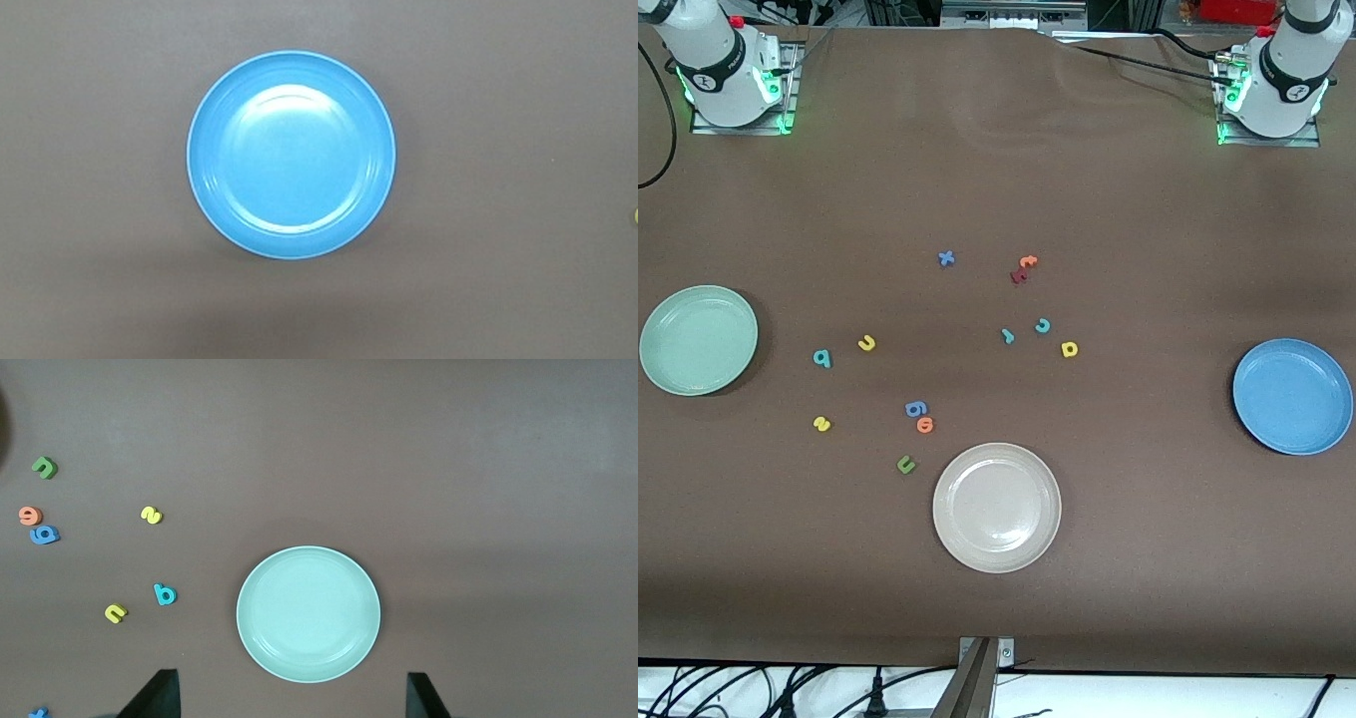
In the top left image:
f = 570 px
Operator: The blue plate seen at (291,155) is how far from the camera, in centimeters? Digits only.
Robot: 55.3
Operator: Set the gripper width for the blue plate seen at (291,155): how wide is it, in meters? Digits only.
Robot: 0.198
